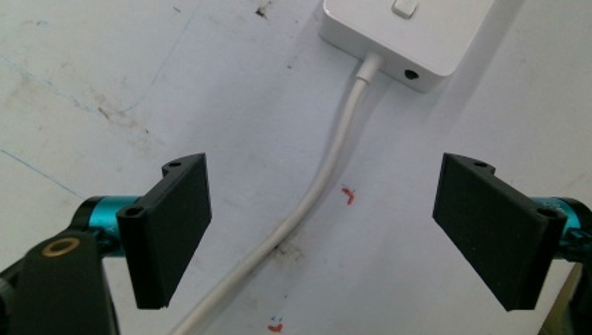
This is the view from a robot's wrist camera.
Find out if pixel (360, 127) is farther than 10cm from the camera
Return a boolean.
true
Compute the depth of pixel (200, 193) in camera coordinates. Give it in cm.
I'd estimate 10.4cm.
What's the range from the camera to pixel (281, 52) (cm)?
That's 20.3cm.
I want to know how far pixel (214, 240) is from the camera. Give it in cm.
Maybe 19.7cm.
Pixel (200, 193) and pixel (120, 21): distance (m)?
It comes to 0.175m.
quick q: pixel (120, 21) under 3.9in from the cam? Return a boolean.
false
